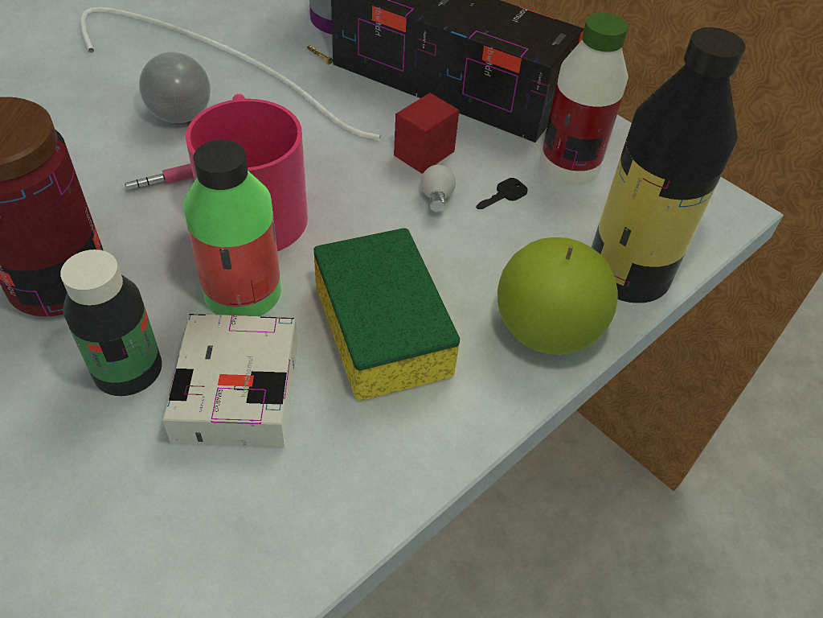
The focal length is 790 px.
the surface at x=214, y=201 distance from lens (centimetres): 46.6
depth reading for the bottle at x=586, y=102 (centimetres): 58.3
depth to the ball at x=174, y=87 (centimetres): 62.6
